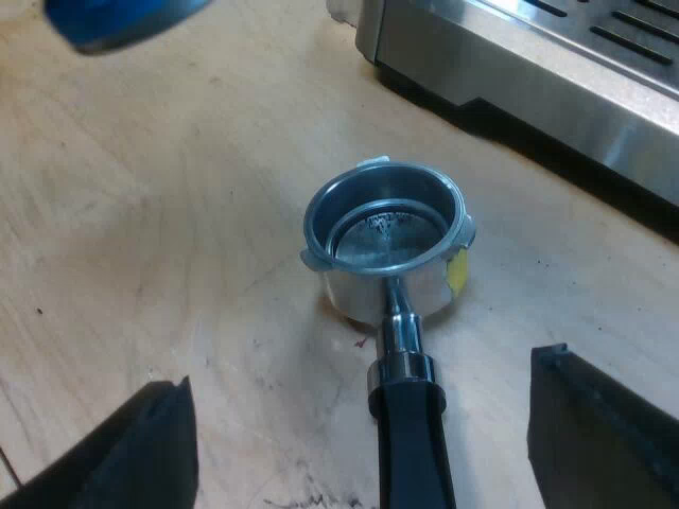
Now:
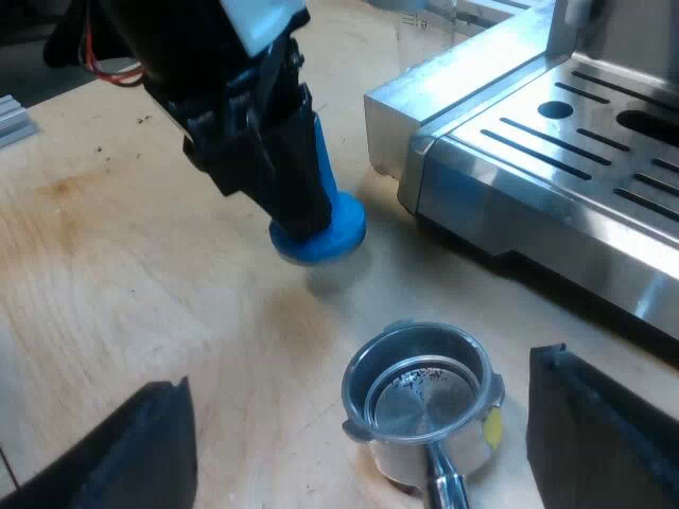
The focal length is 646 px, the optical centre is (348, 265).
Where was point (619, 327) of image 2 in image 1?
[584, 181]
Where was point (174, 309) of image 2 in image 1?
[109, 163]
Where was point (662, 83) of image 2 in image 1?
out of view
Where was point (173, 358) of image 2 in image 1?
[109, 215]
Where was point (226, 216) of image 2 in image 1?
[165, 66]
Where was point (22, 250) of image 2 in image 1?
out of view
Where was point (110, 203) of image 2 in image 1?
[36, 50]
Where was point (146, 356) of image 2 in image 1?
[79, 213]
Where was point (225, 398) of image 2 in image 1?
[166, 255]
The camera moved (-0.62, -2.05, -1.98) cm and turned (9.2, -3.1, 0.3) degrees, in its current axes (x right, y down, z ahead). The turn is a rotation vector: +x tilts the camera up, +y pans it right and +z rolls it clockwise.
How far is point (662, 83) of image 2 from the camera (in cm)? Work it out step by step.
Same point in image 1: out of view, so can't triangulate
Estimated depth ≈ 35.6 cm
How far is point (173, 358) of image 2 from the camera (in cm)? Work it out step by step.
Same point in image 1: (109, 215)
Lens distortion: small
Without the rotation = (109, 215) rotated by (-9.2, 3.1, -0.3) degrees = (148, 320)
Parallax in y = 320 - 358 = -38 px
Pixels from centre = 320 - 265 = 55 px
Depth = (focal length · move down - pixels from centre · move ahead) / parallax = (646 · (-2.05) - 55 · (-1.98)) / (-38) = (-1324.3 - (-108.9)) / (-38) = -1215.4 / (-38) = 32.0 cm
